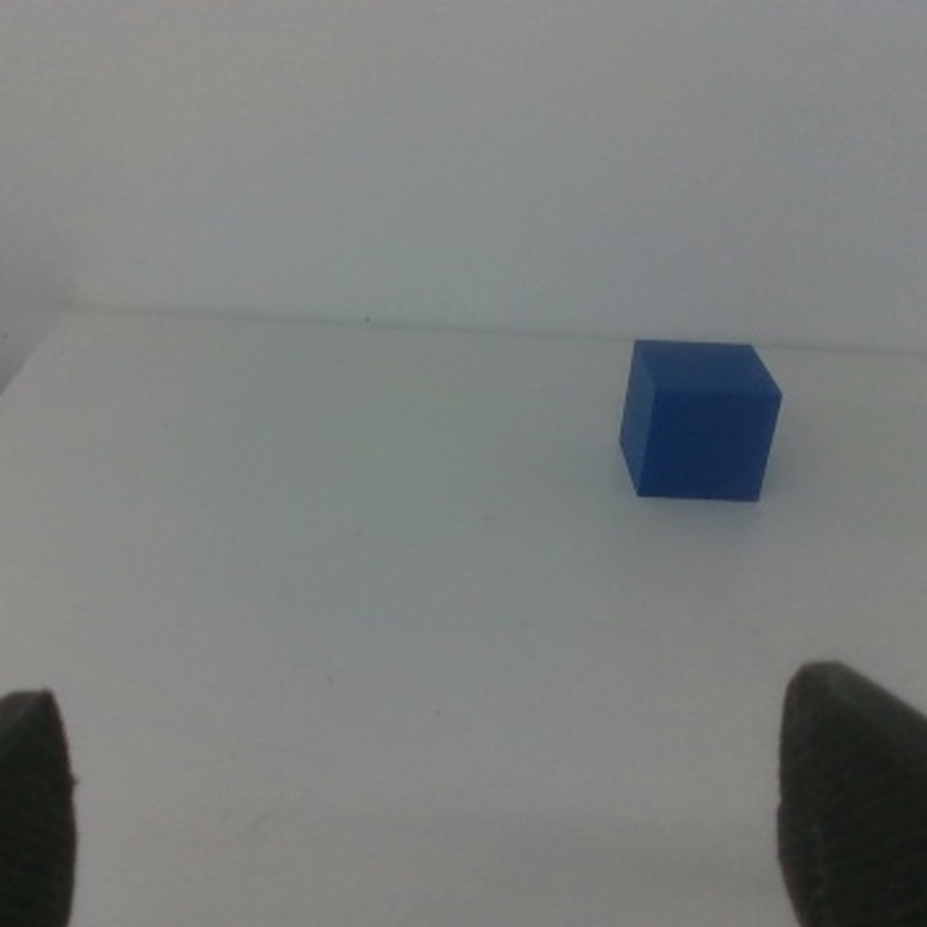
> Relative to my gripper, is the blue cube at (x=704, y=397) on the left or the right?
The answer is right.
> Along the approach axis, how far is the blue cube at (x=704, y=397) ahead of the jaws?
33.7 cm along the approach axis.
